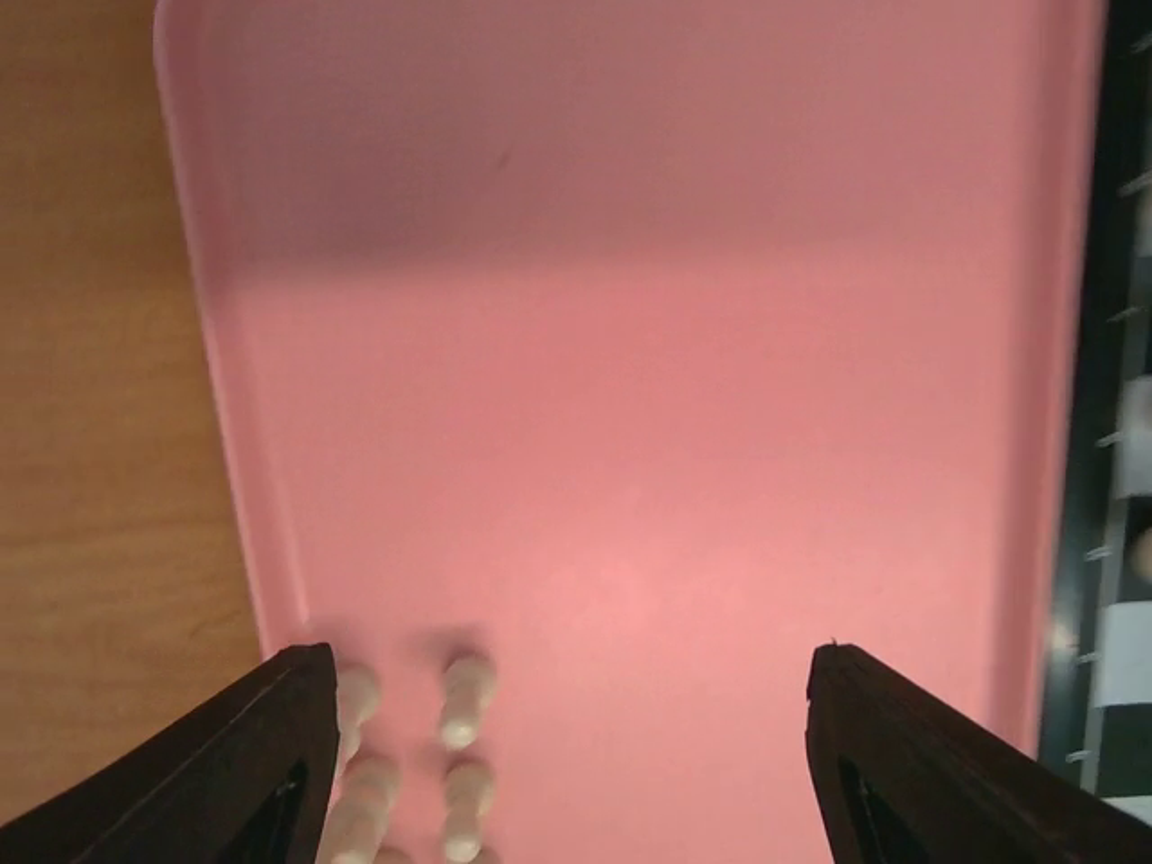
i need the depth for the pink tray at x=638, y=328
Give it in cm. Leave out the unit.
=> 19.1
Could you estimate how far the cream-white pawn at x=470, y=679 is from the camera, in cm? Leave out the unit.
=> 21.1
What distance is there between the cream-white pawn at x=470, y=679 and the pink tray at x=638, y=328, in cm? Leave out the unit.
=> 11.5
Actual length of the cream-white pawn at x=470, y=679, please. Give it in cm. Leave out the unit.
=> 2.6
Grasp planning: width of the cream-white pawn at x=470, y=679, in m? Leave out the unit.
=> 0.013
